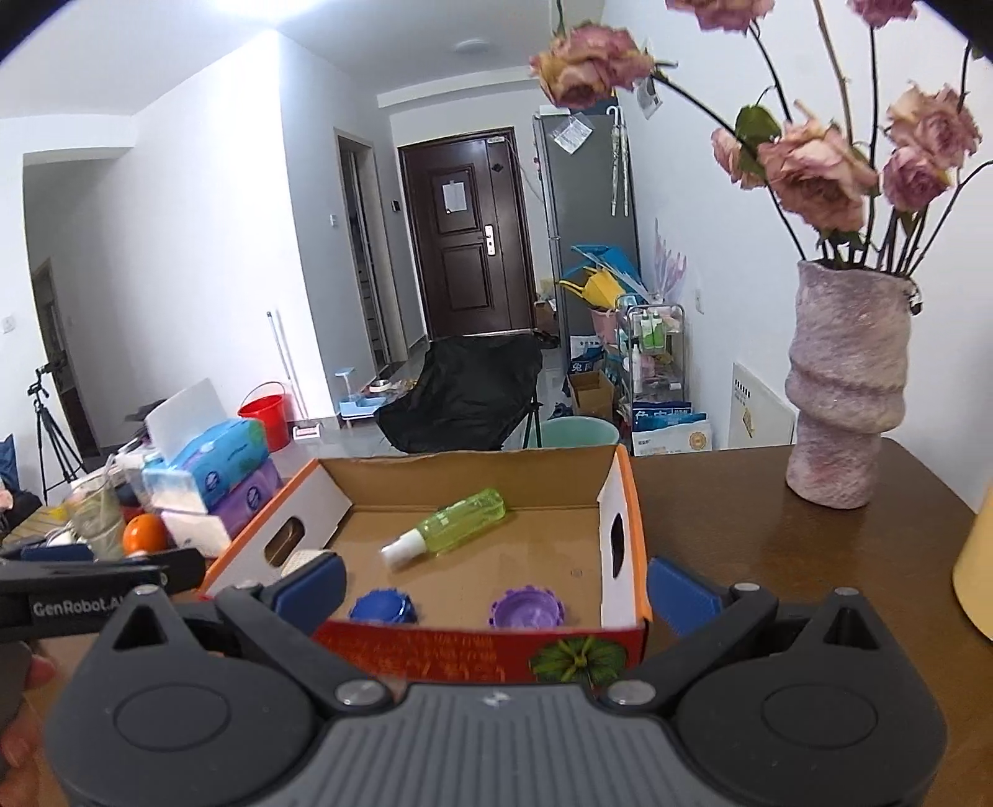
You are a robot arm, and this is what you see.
which one closer to camera, the cardboard box at (591,388) or the purple cap at (529,606)?
A) the cardboard box
B) the purple cap
=> B
How wide is the green bottle at (460,522), for grasping purposes?
A) 2cm
B) 4cm
=> B
What's the overall length of the green bottle at (460,522)?
A) 13cm
B) 21cm
C) 8cm
D) 33cm
=> A
